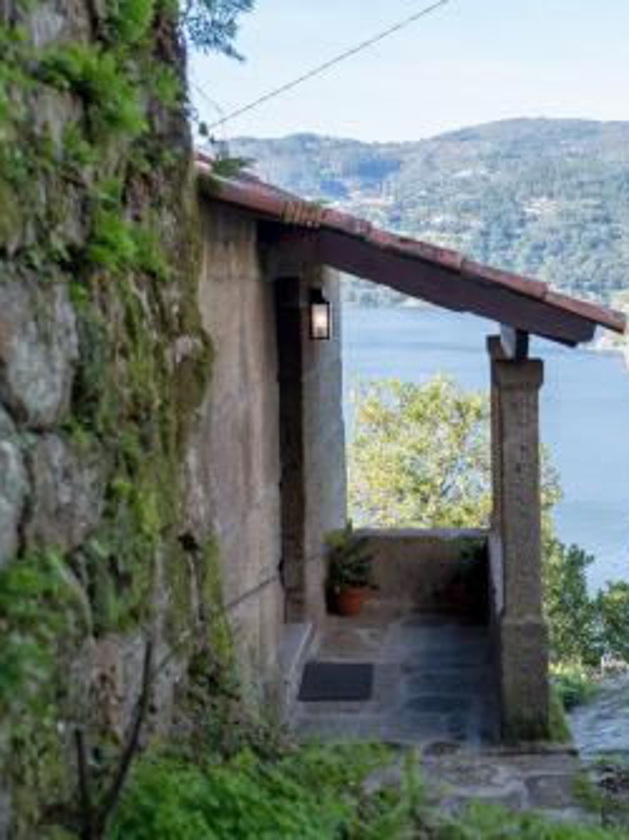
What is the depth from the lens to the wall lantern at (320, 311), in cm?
847.7
